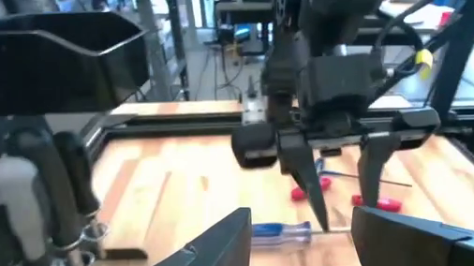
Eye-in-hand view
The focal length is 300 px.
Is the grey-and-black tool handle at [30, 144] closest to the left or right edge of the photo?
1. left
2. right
1.
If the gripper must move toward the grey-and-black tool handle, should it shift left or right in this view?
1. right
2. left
2.
